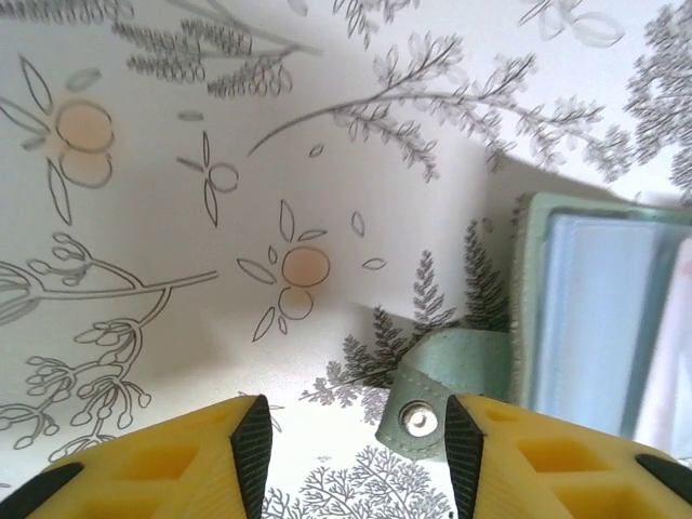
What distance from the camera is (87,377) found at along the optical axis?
0.10m

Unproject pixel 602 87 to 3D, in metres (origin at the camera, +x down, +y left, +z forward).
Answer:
(-0.056, -0.082, 0.135)

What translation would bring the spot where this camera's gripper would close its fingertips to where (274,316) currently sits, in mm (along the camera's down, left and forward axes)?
(-20, 22, 17)

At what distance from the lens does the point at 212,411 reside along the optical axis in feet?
0.27

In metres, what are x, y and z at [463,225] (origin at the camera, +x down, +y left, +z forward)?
(-0.010, -0.034, 0.126)

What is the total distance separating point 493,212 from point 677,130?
8.5 centimetres

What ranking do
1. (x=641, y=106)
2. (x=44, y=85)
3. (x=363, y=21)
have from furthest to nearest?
(x=641, y=106) → (x=363, y=21) → (x=44, y=85)

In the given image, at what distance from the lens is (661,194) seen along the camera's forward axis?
0.508 ft

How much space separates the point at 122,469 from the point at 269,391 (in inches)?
2.08

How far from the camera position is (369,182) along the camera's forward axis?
113 mm

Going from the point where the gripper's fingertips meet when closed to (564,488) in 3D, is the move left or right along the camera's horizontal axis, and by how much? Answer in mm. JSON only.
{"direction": "right", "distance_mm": 27}

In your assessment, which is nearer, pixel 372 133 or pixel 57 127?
pixel 57 127

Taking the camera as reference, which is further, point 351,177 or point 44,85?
point 351,177

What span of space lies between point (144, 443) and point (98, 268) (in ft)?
0.14

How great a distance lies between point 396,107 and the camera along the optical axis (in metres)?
0.11

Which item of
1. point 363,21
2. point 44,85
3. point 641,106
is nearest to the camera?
point 44,85

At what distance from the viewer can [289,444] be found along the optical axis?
0.12 meters

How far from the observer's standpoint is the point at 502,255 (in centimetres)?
13.4

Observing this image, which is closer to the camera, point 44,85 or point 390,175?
point 44,85

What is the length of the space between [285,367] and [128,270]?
4.6 cm

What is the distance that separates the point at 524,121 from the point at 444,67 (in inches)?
1.25

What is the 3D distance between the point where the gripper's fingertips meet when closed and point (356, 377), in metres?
0.03

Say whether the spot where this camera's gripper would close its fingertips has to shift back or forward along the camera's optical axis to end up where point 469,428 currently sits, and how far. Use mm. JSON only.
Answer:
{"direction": "back", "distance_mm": 18}

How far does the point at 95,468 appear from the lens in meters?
0.06

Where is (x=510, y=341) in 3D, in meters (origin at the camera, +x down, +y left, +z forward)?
(0.024, -0.048, 0.124)

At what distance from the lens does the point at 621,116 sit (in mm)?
140
